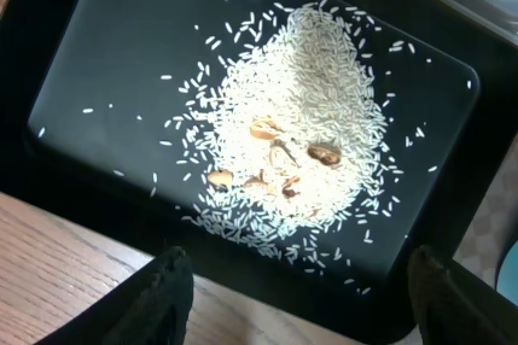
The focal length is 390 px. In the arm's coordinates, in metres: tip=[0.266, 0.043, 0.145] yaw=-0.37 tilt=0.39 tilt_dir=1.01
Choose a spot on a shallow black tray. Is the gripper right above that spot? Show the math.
Shallow black tray: at (6, 159)
Spot straight below the gripper: (276, 165)
Error right in the image ≈ -0.155 m
Error up in the image ≈ 0.004 m
Image right, in the arm's axes = (cos(yaw), sin(yaw)) = (cos(-0.37), sin(-0.37)) = (0.932, -0.362)
Image up, in the arm's axes = (-sin(yaw), cos(yaw)) = (0.362, 0.932)
Move = error right × image right + error up × image up = -0.155 × (0.932, -0.362) + 0.004 × (0.362, 0.932) = (-0.143, 0.060) m
Target = tip + move = (0.266, 0.043) + (-0.143, 0.060) = (0.123, 0.103) m
Distance to move = √((-0.143)² + 0.060²) = 0.155 m
Lined up (within 0.02 m)? 0.155 ≥ 0.02, so no
